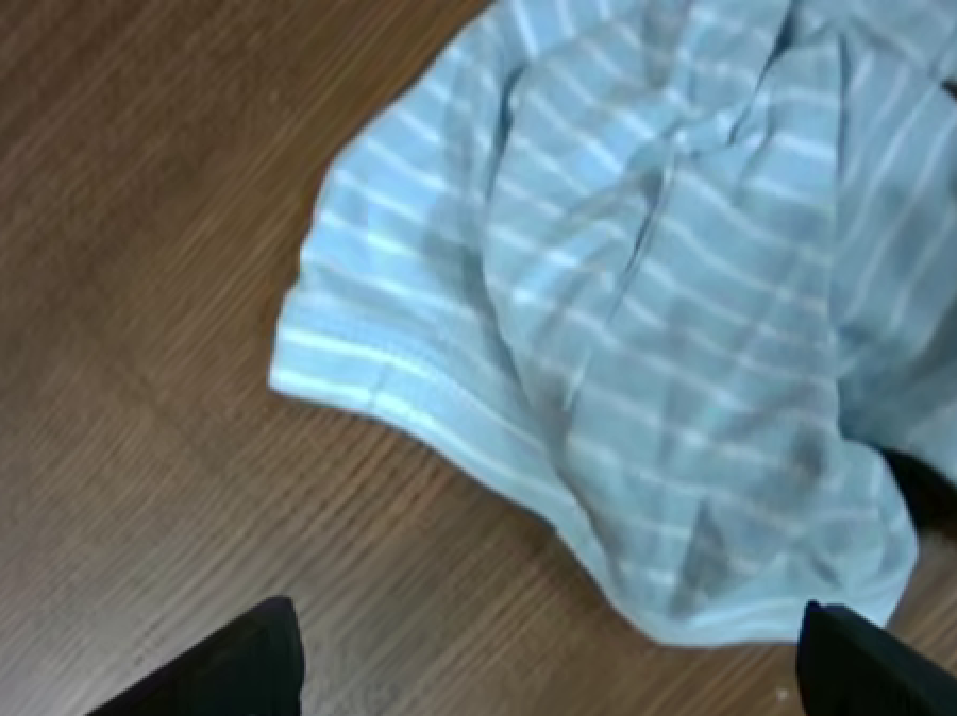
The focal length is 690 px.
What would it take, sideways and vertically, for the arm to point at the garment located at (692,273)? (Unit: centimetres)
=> right by 2.8 / up by 2.9
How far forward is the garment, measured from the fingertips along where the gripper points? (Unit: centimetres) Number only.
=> 7.9
